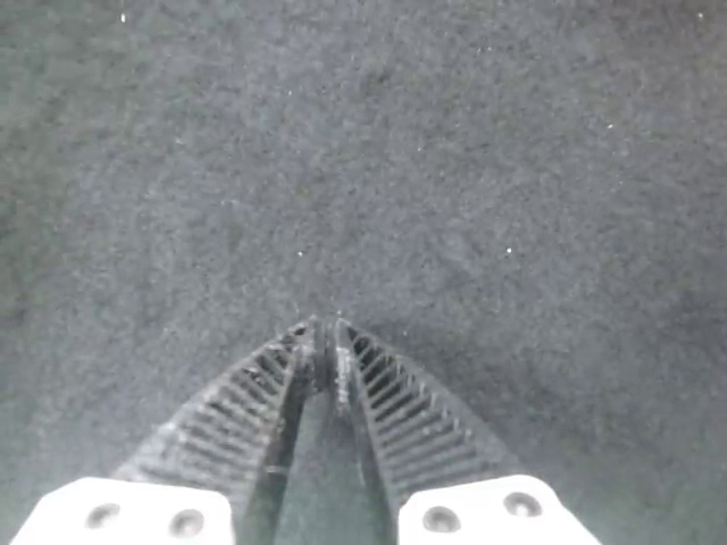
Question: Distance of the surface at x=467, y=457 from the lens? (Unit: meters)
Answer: 0.087 meters

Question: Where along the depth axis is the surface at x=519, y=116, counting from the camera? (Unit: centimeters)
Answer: 15.2 centimeters

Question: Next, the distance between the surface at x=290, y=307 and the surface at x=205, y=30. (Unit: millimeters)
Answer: 88 millimeters

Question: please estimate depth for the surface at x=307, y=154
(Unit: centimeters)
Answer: 14.5 centimeters

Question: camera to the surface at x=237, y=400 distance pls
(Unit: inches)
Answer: 3.9 inches

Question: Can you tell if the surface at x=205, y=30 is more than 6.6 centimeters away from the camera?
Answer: Yes

